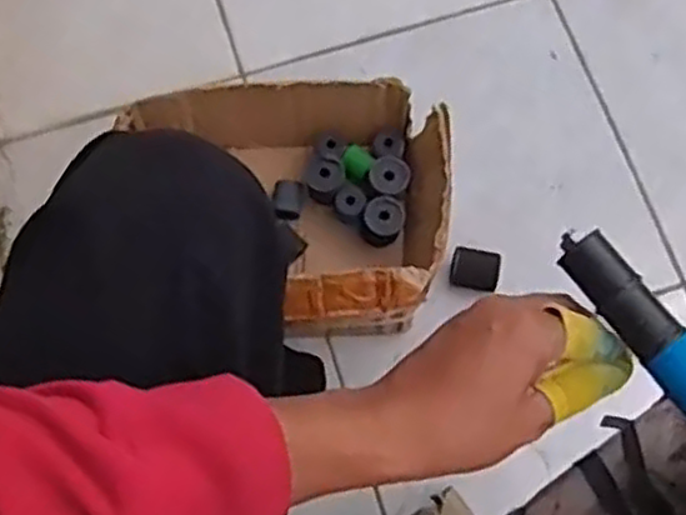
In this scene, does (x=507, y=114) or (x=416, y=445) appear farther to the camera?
(x=507, y=114)

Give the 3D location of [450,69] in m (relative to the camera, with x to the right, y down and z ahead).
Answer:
(0.132, -0.230, 1.024)

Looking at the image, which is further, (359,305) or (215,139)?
(215,139)

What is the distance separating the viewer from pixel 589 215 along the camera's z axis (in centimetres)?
97.6

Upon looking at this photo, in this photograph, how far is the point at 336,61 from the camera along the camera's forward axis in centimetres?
102.8

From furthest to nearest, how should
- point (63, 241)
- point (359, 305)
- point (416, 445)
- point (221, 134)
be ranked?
point (221, 134), point (359, 305), point (63, 241), point (416, 445)

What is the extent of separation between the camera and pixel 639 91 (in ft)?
3.319

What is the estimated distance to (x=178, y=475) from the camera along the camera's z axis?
15.80 inches

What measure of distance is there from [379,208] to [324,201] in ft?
0.231

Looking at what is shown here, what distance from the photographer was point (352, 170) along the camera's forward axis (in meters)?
0.937

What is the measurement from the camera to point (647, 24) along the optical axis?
1032 millimetres

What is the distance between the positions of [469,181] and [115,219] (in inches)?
23.11

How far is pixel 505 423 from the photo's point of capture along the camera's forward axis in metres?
0.453

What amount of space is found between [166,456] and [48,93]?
0.735 metres

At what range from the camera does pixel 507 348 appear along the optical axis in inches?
17.67

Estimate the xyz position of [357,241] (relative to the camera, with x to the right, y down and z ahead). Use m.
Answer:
(0.017, -0.019, 0.965)

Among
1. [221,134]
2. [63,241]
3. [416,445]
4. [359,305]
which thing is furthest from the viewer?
[221,134]

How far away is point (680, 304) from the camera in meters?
0.944

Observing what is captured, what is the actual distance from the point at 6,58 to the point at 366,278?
1.815 ft

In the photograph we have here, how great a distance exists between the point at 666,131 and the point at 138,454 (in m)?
0.803

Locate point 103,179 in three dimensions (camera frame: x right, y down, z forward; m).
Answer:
(-0.136, -0.045, 0.482)

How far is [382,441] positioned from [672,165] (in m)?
0.697

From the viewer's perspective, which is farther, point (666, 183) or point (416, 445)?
point (666, 183)
